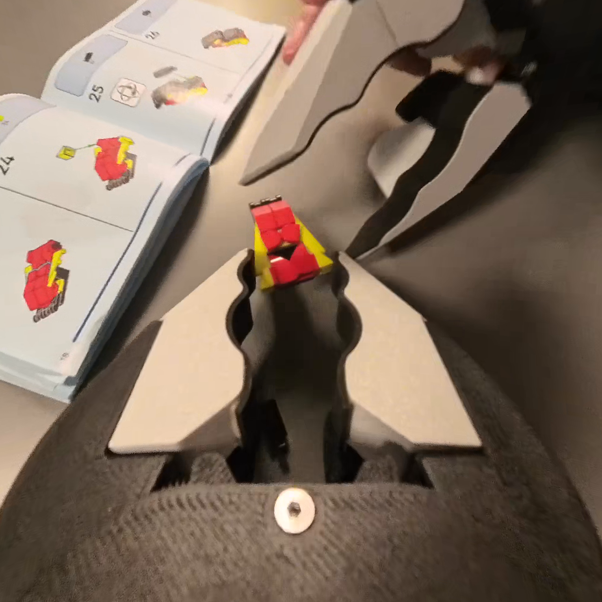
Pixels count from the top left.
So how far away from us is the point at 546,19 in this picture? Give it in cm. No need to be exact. ~11 cm
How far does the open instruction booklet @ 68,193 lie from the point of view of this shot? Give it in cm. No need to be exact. ~15 cm
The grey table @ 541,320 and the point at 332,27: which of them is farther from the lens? the grey table @ 541,320
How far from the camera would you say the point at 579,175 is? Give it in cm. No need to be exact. ~22 cm
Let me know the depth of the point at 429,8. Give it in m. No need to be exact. ~0.10 m
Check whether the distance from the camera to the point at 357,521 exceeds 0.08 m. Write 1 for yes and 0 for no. 0
